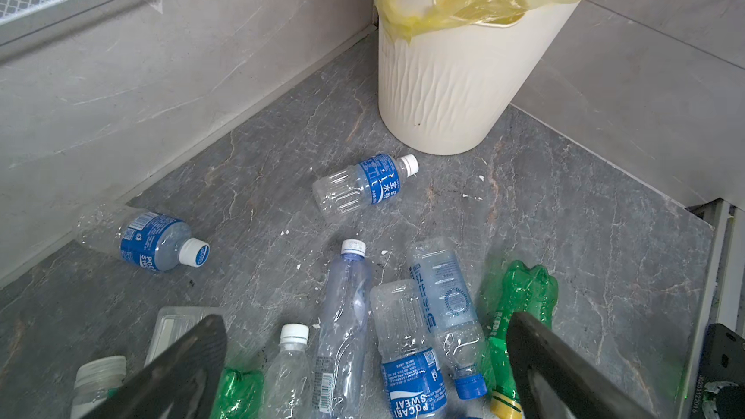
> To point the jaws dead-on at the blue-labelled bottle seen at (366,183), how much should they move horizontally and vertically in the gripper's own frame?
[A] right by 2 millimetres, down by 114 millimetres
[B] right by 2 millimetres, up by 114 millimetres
A
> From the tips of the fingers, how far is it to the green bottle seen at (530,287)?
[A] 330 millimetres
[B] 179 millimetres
A
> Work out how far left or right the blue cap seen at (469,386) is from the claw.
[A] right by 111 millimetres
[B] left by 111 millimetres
A
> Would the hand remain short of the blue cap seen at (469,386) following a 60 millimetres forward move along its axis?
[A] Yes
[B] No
A
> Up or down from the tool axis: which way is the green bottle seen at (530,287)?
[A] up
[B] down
B
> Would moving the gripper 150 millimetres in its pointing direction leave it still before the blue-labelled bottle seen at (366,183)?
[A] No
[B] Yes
B
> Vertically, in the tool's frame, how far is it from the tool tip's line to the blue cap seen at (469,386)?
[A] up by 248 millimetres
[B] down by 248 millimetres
B
